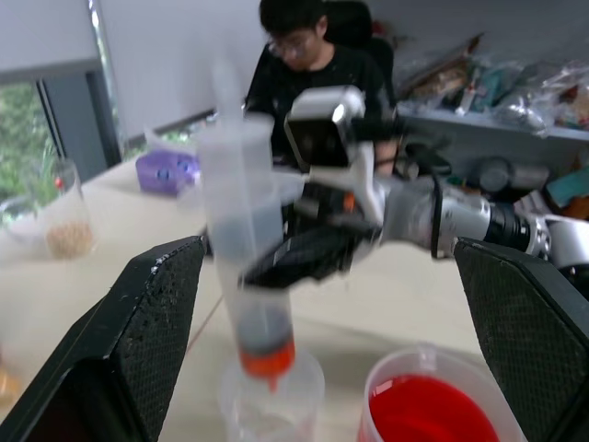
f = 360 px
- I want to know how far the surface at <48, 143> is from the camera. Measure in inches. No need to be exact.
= 46
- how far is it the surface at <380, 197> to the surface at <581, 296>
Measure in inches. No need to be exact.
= 8
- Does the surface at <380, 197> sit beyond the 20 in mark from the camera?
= no
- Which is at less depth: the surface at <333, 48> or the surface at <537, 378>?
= surface at <537, 378>
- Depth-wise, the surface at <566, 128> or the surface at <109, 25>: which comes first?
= surface at <109, 25>
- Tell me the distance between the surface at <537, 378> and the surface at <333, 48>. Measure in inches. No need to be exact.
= 47
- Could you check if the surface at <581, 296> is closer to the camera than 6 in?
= yes
